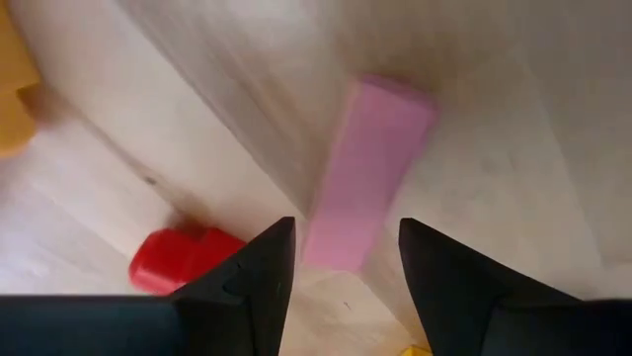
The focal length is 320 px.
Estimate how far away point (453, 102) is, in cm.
10.3
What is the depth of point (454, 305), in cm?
7.2
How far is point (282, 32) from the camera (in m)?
0.096
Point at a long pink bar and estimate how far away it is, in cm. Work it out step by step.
Location: (367, 173)
Edge pixels: (329, 165), (396, 191)
Apparent size = √((396 - 329)² + (191 - 165)²) = 72 px
Actual size ≈ 2.6 cm
Depth = focal length · actual size / apparent size = 320 · 2.6 / 72 = 11.6 cm
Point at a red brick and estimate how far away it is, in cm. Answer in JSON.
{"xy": [183, 259], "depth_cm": 12.9}
